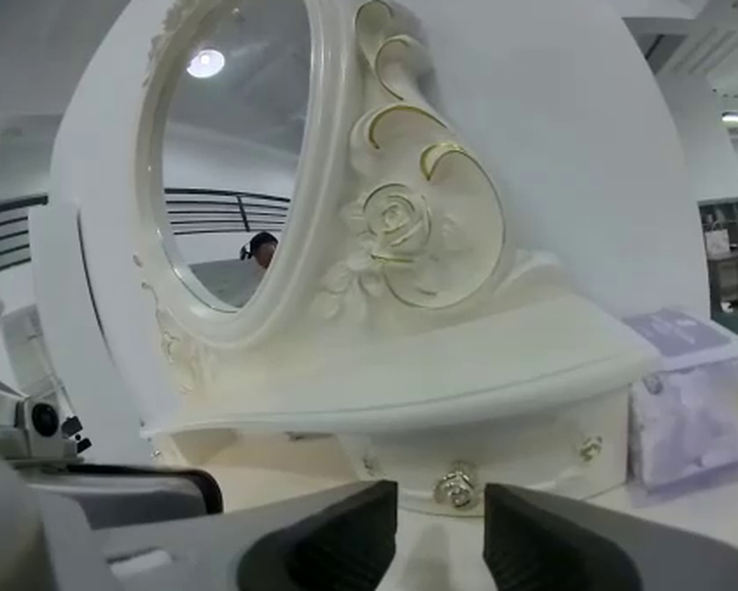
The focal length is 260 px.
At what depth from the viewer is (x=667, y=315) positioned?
0.385 feet

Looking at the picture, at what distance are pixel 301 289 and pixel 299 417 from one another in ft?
0.548

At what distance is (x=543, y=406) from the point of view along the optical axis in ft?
0.246

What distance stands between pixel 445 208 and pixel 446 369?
13.9 centimetres

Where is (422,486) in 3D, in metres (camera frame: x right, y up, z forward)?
(0.027, -0.112, 0.126)

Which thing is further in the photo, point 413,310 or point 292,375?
point 292,375

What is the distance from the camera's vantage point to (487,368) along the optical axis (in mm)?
105

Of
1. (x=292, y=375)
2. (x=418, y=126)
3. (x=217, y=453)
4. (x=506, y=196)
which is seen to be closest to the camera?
(x=506, y=196)

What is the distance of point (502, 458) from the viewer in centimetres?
10.1

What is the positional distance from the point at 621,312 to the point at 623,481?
15.8 cm

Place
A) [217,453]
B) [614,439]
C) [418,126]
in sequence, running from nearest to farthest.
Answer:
[614,439], [418,126], [217,453]

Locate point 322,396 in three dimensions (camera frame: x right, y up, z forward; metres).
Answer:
(-0.032, -0.063, 0.163)

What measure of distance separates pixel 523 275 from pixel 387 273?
118mm

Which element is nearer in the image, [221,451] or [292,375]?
[292,375]

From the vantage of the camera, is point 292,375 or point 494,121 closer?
point 494,121

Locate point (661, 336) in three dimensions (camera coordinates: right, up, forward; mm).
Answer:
(174, -15, 97)

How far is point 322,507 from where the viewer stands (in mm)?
63

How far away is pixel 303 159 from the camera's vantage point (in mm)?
260

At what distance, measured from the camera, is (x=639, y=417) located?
0.229ft

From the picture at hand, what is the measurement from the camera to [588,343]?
0.085 metres

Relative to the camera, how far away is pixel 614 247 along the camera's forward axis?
168 millimetres

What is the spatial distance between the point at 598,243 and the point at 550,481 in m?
0.196

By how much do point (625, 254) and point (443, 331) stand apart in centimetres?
17.9
